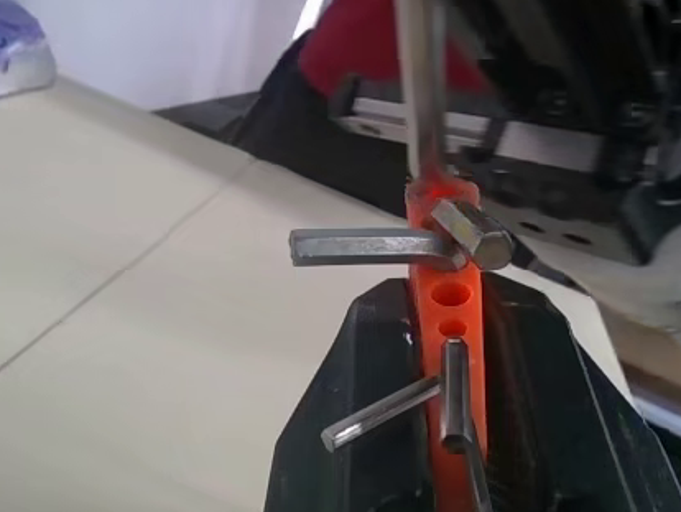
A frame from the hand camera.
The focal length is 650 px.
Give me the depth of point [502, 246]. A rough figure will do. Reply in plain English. It's roughly 71 mm from the lens.
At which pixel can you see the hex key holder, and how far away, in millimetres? [448, 361], 70 mm
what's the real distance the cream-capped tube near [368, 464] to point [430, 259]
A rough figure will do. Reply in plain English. I can't tell, because I don't see any cream-capped tube.
